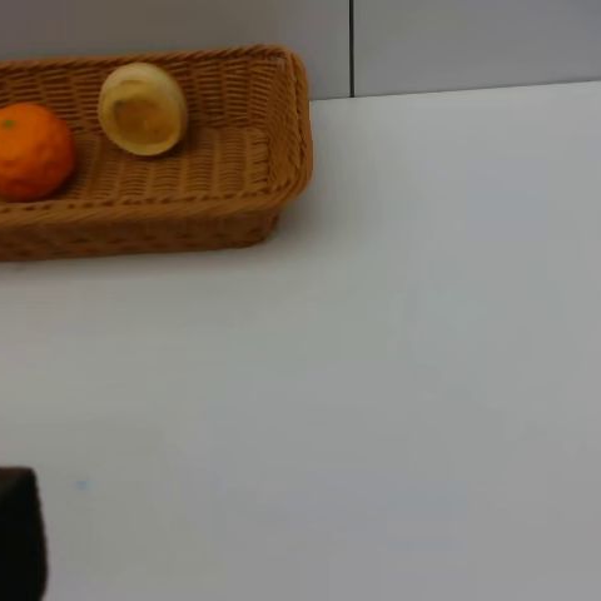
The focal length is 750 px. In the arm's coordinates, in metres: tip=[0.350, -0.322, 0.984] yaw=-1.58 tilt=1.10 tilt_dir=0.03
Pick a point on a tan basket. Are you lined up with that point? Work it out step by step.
Tan basket: at (140, 212)
Spot straight below the gripper: below the picture
Error right in the picture ≈ -0.122 m
Error up in the picture ≈ 0.299 m
Picture right, in the arm's axes = (cos(yaw), sin(yaw)) = (cos(-1.58), sin(-1.58)) = (-0.009, -1.000)
Picture up, in the arm's axes = (-sin(yaw), cos(yaw)) = (1.000, -0.009)
Move = error right · picture right + error up · picture up = -0.122 · (-0.009, -1.000) + 0.299 · (1.000, -0.009) = (0.300, 0.119) m
Goal = tip + move = (0.350, -0.322) + (0.300, 0.119) = (0.650, -0.203) m
Length of the move = √(0.300² + 0.119²) = 0.323 m
Lined up (within 0.02 m)? 0.323 ≥ 0.02, so no
